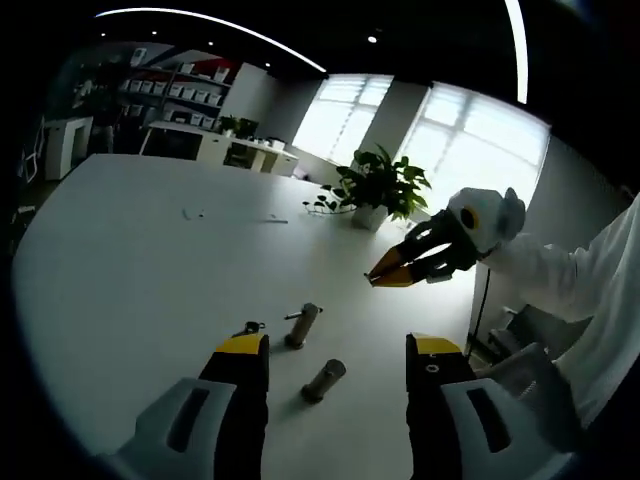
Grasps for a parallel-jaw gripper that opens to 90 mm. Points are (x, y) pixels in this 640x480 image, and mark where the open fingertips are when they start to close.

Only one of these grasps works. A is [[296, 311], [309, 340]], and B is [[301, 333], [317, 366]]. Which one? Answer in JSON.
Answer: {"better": "A", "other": "finger_hits_object"}

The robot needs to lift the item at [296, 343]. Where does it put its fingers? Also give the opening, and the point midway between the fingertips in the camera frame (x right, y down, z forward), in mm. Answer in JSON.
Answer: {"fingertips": [[286, 310], [315, 343]], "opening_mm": 57, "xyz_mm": [-39, 98, 235]}

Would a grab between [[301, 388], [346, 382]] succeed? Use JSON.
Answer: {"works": true}

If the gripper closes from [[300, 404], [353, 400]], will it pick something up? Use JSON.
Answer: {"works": false, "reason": "slips"}

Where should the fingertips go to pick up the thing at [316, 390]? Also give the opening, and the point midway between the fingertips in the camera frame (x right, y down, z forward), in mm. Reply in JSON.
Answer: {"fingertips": [[307, 368], [340, 394]], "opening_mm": 43, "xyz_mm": [-10, 137, 179]}

